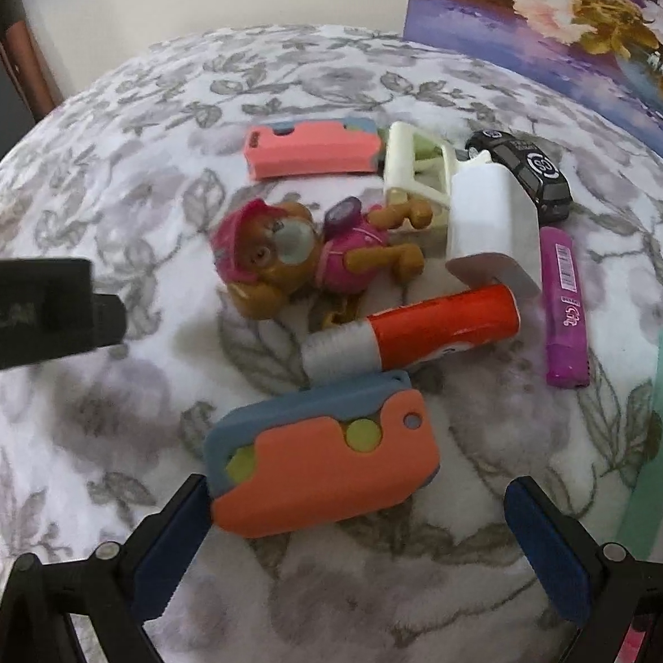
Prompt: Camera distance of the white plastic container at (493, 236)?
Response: 0.102m

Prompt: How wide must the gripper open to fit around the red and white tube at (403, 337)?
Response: 0.018m

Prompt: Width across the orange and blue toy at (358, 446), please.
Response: 0.041m

